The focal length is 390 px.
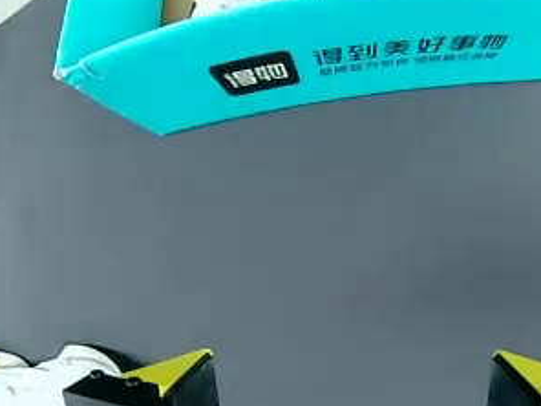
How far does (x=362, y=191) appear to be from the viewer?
319 millimetres

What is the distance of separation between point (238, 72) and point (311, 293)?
188 mm

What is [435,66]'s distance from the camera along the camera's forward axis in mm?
269

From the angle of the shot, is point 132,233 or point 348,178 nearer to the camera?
point 348,178

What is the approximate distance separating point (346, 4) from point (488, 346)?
29.3 centimetres

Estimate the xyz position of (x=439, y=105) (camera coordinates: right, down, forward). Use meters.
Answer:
(0.148, -0.090, 0.312)

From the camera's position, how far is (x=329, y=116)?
333mm

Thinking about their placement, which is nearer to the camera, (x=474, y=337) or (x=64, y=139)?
(x=474, y=337)

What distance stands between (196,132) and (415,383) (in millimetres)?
304

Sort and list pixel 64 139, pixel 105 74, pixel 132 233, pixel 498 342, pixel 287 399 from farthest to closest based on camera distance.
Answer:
pixel 64 139
pixel 132 233
pixel 287 399
pixel 498 342
pixel 105 74

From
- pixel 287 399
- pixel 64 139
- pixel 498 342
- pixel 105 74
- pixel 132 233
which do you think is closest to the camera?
pixel 105 74

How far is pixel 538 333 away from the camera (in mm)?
267

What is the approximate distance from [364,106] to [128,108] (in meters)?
0.203

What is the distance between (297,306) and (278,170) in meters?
0.118

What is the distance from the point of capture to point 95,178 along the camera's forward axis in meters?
0.383

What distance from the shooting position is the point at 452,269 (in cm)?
29.4

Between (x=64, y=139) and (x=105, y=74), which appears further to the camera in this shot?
(x=64, y=139)

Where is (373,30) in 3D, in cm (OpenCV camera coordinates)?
(6.0, -10.9, 21.7)

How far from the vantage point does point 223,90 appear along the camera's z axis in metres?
0.290

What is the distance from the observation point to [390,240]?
1.014 ft

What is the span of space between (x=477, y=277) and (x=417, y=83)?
0.177 meters

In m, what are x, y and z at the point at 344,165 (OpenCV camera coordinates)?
(0.063, -0.032, 0.325)

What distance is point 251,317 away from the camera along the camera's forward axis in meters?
0.329
